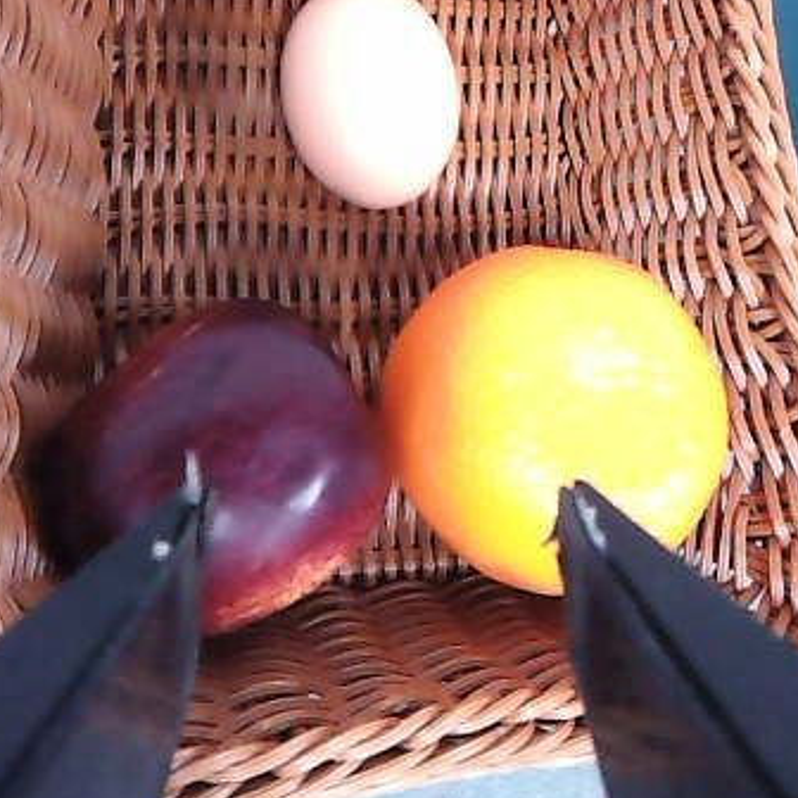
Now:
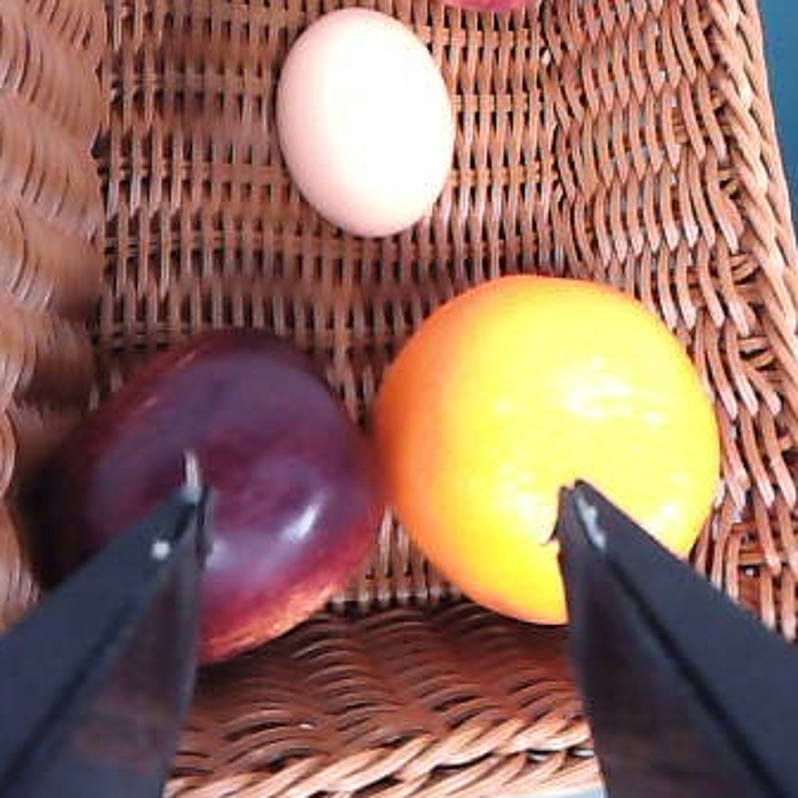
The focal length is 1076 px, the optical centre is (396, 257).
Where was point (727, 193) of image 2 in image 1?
[736, 163]
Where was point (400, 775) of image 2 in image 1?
[408, 744]
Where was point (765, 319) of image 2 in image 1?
[775, 290]
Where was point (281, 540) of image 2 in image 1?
[288, 511]
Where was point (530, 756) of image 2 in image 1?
[538, 726]
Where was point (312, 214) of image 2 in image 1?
[316, 187]
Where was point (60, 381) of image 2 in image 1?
[65, 353]
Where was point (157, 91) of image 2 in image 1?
[160, 62]
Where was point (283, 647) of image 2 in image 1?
[291, 618]
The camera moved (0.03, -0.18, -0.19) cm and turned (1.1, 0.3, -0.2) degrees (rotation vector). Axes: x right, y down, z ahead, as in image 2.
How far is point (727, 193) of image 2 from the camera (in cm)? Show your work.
Match in image 1: (736, 163)
Lens distortion: small
With the camera's turn undone = (736, 163) rotated by (-1.1, -0.3, 0.2) degrees = (730, 185)
Disparity in y = 185 - 193 = -8 px, too small to triangulate
Depth: about 27.3 cm
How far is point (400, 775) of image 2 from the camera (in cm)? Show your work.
Match in image 1: (408, 744)
Lens distortion: small
With the camera's turn undone = (408, 744) rotated by (-1.1, -0.3, 0.2) degrees = (401, 769)
Disparity in y = 769 - 775 = -6 px, too small to triangulate
Depth: about 20.2 cm
